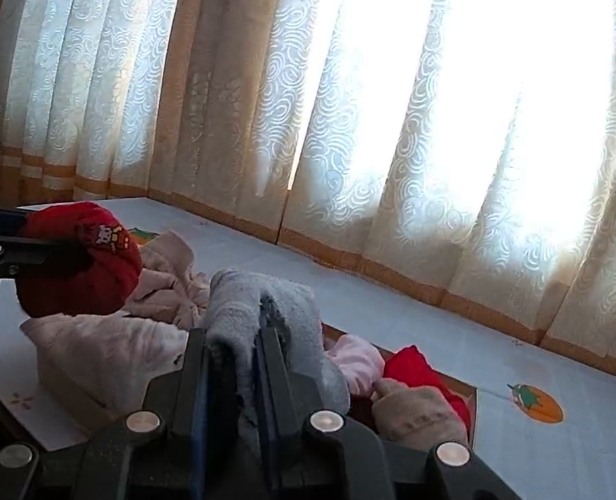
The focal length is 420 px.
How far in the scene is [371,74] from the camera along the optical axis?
23.78 inches

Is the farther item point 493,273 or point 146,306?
point 493,273

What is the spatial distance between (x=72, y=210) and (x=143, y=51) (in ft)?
2.155

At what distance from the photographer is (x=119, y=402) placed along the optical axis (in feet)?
0.682

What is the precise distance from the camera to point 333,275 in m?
0.646

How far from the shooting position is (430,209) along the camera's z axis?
0.598 meters

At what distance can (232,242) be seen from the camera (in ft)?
2.177

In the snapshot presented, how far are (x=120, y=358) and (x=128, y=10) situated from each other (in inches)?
29.06

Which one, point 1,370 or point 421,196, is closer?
point 1,370

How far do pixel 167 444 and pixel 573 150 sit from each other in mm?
599

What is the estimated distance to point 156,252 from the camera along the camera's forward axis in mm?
300

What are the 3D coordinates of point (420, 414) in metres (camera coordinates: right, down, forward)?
(0.065, 0.090, 0.214)

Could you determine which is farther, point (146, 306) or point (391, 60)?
point (391, 60)

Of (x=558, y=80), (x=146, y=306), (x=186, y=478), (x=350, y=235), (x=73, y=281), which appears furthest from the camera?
(x=350, y=235)

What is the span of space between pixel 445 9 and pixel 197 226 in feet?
1.759

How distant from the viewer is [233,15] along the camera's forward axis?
0.616 metres

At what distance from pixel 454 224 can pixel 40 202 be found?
36.78 inches

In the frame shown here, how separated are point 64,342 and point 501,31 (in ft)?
2.040

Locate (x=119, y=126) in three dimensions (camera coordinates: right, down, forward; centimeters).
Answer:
(-37.5, -25.1, 75.5)

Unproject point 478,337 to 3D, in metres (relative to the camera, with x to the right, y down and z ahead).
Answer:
(0.240, 0.120, 0.538)

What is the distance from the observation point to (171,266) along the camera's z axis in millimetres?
298

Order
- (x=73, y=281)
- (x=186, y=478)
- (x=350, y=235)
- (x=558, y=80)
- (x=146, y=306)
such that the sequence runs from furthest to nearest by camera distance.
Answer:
(x=350, y=235), (x=558, y=80), (x=146, y=306), (x=73, y=281), (x=186, y=478)

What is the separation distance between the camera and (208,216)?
751 millimetres
